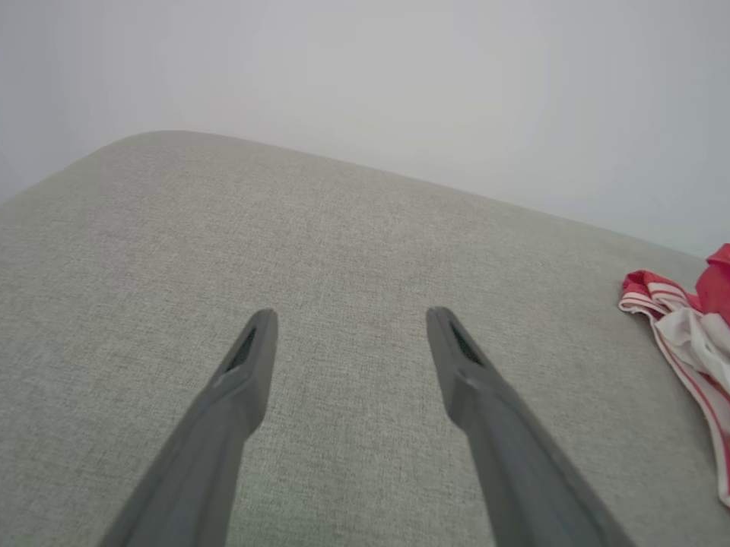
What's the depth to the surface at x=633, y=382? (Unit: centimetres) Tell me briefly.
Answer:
Seen from the camera, the surface at x=633, y=382 lies at a depth of 23.2 cm.
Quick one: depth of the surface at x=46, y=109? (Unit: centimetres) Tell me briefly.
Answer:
In camera coordinates, the surface at x=46, y=109 has a depth of 53.3 cm.
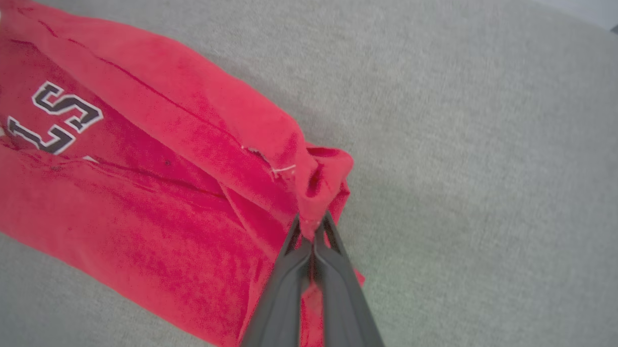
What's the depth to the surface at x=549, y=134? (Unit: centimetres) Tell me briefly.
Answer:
Seen from the camera, the surface at x=549, y=134 lies at a depth of 19.0 cm.
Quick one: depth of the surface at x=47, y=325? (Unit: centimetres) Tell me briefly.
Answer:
In camera coordinates, the surface at x=47, y=325 has a depth of 18.2 cm.
